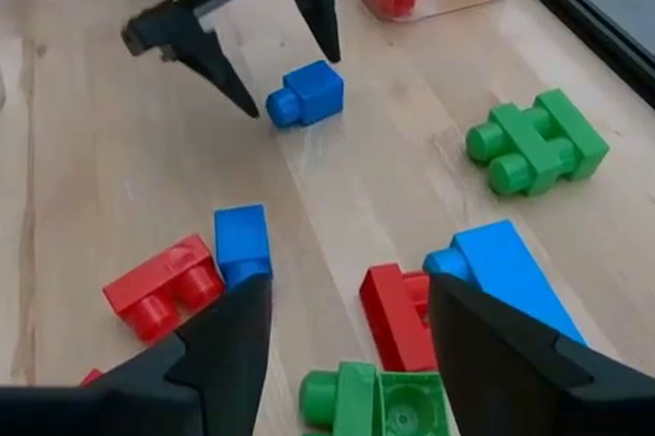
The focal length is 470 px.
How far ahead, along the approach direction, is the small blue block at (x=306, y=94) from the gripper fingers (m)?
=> 0.28 metres
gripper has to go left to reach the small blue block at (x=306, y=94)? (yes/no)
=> Yes
